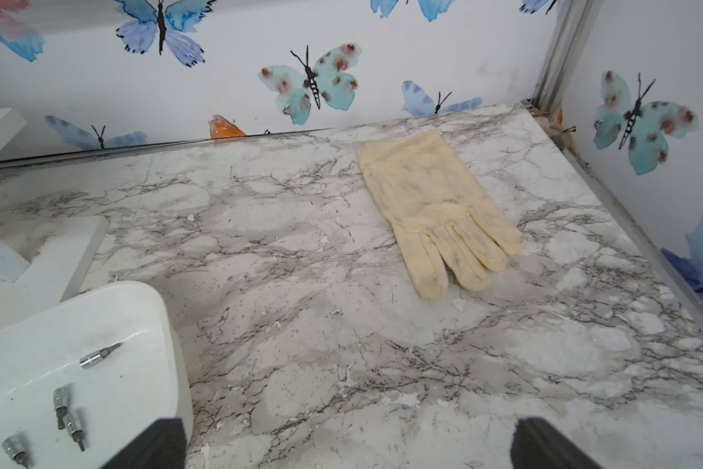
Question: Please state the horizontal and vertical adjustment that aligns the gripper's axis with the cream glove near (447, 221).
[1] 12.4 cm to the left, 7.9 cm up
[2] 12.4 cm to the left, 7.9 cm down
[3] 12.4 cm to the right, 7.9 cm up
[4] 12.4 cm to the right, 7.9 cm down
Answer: 4

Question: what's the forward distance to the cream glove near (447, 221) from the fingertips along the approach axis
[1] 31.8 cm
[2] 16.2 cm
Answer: 1

